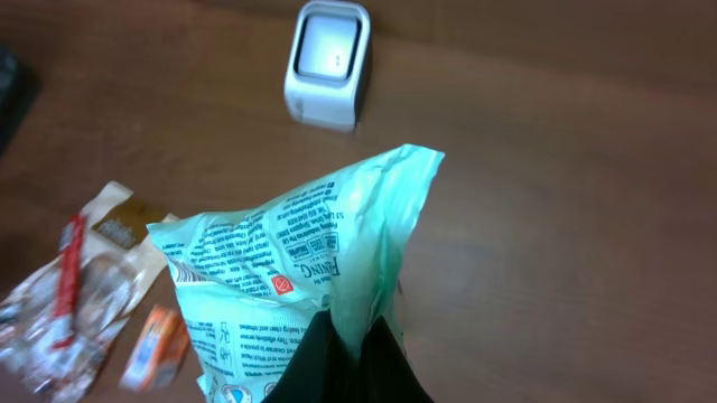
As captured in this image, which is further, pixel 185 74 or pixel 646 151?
pixel 185 74

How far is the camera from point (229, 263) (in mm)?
115

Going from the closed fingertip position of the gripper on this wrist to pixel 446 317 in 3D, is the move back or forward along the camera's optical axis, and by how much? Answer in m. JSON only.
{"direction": "forward", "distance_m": 0.290}

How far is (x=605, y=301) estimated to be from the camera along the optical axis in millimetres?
369

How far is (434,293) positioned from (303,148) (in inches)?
9.46

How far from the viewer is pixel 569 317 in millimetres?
369

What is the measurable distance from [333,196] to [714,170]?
1.638 feet

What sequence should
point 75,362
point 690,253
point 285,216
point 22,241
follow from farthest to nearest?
point 22,241 → point 75,362 → point 690,253 → point 285,216

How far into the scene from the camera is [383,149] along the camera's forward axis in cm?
45.5

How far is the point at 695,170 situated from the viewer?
397mm

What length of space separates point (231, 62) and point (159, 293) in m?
0.335

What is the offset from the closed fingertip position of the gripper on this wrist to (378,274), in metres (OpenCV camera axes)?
(0.006, -0.015, 0.001)

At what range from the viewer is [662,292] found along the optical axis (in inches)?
14.35

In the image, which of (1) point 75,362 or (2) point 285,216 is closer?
(2) point 285,216

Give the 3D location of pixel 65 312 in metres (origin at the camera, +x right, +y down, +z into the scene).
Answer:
(-0.326, 0.127, 0.405)

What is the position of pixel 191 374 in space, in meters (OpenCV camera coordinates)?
(-0.183, 0.194, 0.401)

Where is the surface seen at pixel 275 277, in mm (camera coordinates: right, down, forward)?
(-24, 23, 108)

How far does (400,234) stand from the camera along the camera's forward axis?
10.0cm

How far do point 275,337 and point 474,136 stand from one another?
1.287 feet

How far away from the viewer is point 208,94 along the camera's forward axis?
1.703ft

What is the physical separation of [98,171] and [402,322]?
45.8 cm

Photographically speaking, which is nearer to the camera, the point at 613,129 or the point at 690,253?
the point at 690,253

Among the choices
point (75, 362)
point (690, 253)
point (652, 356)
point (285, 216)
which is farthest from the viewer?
point (75, 362)

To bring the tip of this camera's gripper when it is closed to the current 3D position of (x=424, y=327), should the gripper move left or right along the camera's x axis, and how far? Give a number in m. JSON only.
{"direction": "right", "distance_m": 0.073}

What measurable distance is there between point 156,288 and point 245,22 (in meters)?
0.402

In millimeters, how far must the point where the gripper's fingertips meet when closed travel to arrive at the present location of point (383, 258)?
21

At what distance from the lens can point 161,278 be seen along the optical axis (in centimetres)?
43.9
